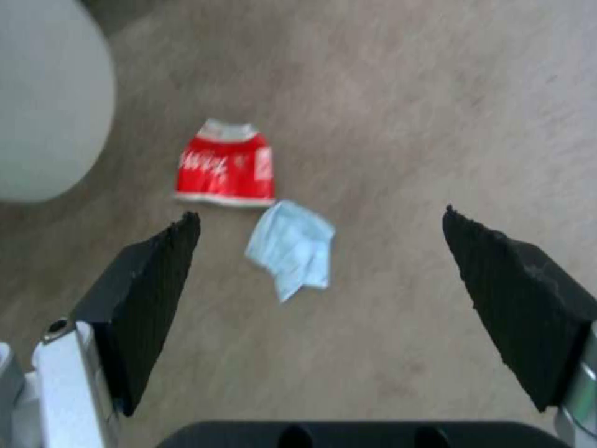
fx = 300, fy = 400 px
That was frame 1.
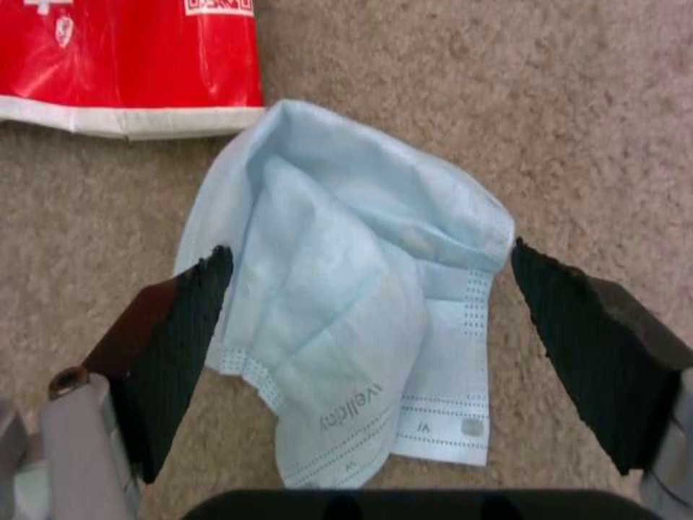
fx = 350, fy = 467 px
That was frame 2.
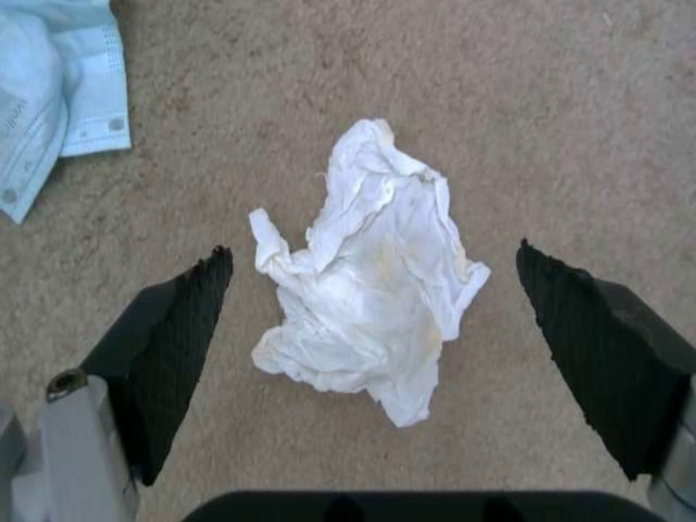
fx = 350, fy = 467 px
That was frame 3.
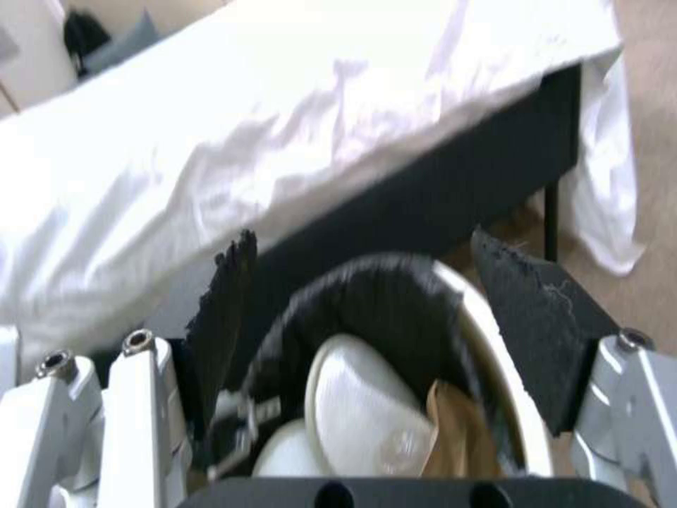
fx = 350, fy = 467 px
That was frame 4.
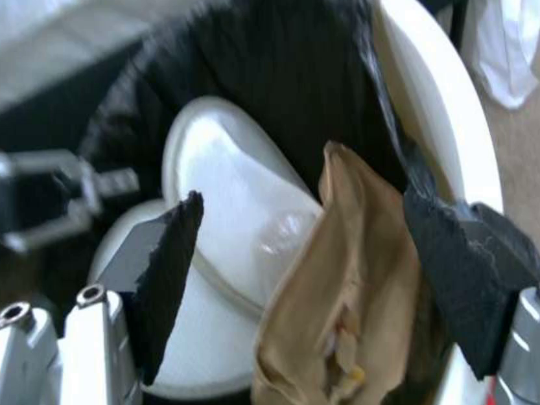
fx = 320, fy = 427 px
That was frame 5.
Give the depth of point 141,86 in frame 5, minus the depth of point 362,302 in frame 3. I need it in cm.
7.6 cm

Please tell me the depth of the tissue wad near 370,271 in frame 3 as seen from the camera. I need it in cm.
17.5 cm

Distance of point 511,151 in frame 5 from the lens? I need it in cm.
57.9 cm

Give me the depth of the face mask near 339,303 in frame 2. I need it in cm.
11.8 cm

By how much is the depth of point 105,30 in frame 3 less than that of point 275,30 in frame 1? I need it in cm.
43.2 cm

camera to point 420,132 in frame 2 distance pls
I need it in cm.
15.5 cm

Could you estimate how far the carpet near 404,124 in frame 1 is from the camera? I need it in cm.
55.1 cm

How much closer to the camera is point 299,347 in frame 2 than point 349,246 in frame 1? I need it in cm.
35.6 cm

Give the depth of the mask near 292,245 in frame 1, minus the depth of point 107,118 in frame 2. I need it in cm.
31.0 cm

